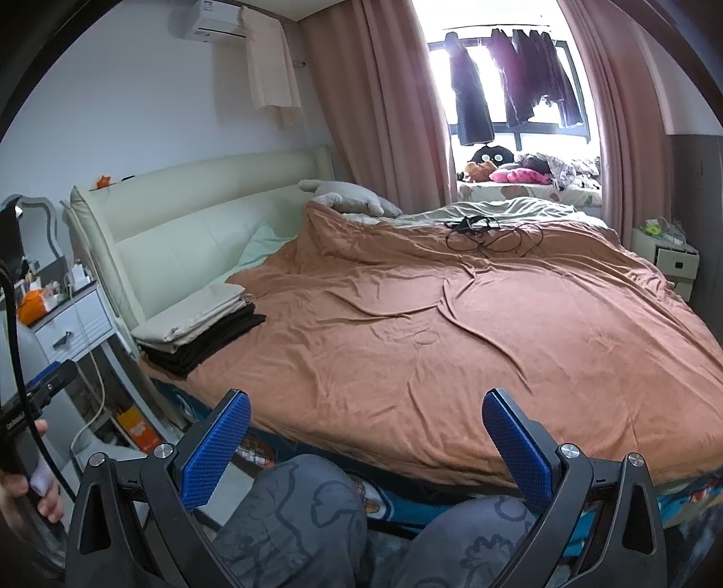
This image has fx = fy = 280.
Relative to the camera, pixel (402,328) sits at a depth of 0.7 m.
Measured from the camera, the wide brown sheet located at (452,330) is 0.6 m away.
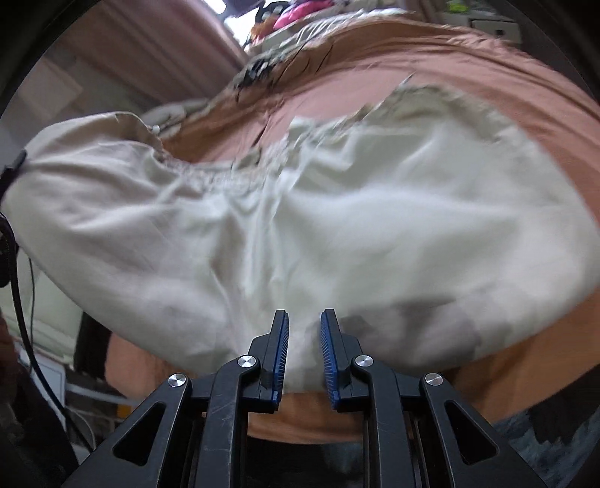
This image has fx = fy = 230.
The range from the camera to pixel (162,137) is 0.9 m.
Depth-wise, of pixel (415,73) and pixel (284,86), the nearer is pixel (415,73).
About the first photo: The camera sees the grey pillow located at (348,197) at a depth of 1.5 m.
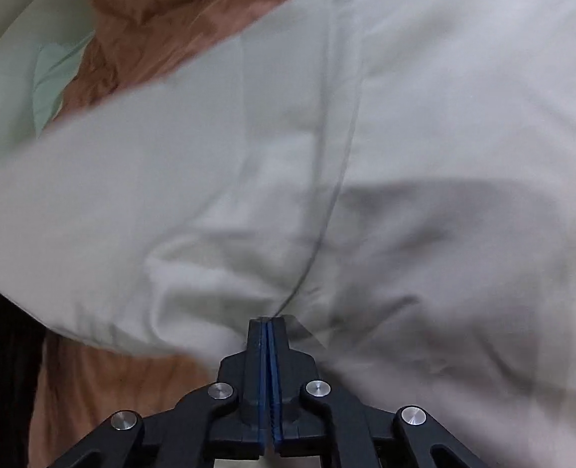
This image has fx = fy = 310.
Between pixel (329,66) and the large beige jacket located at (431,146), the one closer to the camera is the large beige jacket located at (431,146).
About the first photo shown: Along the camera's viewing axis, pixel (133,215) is 0.9 m out.
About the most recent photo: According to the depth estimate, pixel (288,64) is 0.2 m from the camera.
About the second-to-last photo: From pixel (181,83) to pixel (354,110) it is 1.6 m.
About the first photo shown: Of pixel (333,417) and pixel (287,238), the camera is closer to pixel (333,417).
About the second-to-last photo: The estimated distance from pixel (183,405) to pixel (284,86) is 0.9 m.
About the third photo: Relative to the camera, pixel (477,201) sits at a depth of 0.1 m.
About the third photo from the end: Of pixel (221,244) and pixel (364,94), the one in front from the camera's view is pixel (221,244).
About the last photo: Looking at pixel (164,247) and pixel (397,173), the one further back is pixel (164,247).
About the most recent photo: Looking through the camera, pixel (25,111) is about 0.5 m away.
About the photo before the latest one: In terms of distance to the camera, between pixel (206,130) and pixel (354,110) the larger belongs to pixel (206,130).
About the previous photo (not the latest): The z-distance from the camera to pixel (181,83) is 1.2 m.
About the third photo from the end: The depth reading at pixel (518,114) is 1.5 m.
